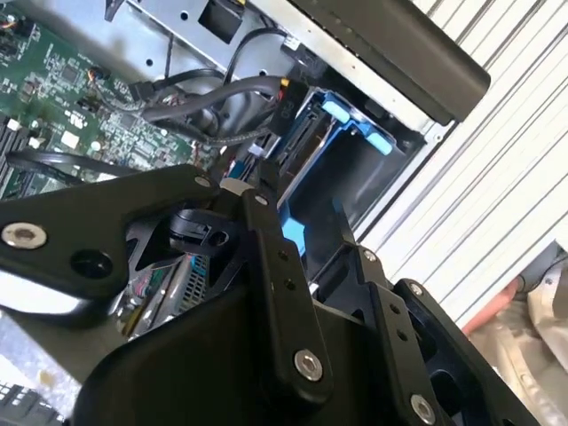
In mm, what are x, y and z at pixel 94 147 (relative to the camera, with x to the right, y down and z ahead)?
(-174, -60, 322)

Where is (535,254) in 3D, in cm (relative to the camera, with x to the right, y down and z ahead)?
(30.9, 5.1, 42.4)

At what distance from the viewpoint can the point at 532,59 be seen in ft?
1.113

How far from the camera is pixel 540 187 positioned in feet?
1.275

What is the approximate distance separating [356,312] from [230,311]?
0.043 metres

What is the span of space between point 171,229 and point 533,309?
77.7cm

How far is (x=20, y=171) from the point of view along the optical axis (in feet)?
1.031

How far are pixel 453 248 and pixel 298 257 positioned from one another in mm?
380

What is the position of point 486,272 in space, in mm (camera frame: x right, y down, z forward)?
(252, 75, 431)

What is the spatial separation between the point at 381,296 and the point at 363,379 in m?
0.025

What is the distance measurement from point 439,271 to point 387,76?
316 mm

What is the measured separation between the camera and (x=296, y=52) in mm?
199

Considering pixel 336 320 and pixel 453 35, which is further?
pixel 453 35

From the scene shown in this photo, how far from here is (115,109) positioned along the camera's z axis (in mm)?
316

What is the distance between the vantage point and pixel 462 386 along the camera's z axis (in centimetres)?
8.9

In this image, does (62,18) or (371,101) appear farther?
(62,18)

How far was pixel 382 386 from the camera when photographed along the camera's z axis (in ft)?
0.236

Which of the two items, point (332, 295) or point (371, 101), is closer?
point (332, 295)

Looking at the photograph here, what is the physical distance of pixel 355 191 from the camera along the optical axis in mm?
253

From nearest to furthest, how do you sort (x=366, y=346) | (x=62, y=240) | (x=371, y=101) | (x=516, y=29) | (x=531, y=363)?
(x=62, y=240) → (x=366, y=346) → (x=371, y=101) → (x=516, y=29) → (x=531, y=363)

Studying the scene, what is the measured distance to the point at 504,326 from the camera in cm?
64.8

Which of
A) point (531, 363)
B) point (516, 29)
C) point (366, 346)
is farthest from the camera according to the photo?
point (531, 363)

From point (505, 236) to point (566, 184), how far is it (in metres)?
0.084
